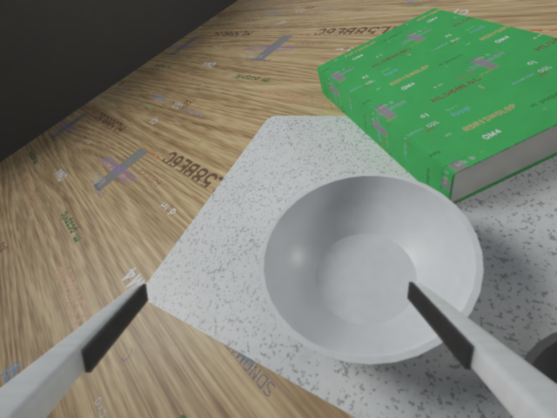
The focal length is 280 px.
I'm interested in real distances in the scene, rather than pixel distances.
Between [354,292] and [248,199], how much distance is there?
5.63 inches

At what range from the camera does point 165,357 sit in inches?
8.30

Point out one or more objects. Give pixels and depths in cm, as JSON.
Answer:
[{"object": "book", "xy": [452, 98], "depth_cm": 23.0}, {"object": "bowl", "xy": [367, 266], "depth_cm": 19.9}]

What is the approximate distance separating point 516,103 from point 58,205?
0.54 meters

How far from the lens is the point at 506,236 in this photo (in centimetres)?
18.5

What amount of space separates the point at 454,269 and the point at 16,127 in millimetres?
860

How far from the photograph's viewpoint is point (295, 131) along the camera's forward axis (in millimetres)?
337

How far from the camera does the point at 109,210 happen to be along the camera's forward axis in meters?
0.36

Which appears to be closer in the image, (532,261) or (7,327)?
(532,261)

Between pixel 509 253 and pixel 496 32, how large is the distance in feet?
0.72

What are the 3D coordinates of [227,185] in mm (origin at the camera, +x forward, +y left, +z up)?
(314, 56, 25)

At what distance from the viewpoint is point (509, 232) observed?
186 millimetres

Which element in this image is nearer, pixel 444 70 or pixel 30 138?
pixel 444 70

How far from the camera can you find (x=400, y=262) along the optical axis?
7.58 inches

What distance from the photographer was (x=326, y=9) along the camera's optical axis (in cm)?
56.3

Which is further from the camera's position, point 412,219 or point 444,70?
point 444,70

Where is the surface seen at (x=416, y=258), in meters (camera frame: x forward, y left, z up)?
(0.189, -0.091, -0.033)

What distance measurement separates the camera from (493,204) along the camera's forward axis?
0.660 feet
